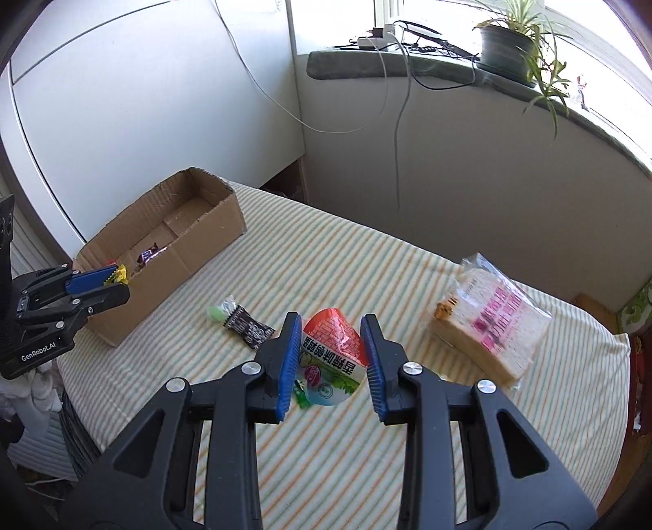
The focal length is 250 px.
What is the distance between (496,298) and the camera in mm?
187

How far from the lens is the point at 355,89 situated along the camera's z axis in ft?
1.608

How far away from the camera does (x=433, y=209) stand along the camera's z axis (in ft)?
1.925

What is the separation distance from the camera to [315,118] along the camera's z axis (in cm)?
60.9

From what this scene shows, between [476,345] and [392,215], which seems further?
[392,215]

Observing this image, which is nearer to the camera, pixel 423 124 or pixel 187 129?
pixel 187 129

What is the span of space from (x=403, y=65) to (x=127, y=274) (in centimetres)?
62.9

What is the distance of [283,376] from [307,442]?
0.141 m

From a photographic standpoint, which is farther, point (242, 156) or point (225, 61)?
point (242, 156)

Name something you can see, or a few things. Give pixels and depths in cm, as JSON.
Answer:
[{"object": "round red-and-white lidded snack cup", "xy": [332, 361], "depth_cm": 9.9}]

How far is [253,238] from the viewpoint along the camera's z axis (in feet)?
1.038

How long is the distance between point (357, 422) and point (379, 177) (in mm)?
578

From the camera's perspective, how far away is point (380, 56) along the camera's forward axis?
401mm

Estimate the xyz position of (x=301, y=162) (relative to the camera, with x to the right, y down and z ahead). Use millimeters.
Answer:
(-85, -302, 753)

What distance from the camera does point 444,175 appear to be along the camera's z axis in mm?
511

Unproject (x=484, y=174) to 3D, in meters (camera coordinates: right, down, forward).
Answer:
(0.343, -0.183, 0.453)

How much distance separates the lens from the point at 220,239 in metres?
0.294

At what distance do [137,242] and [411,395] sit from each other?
1.433 ft
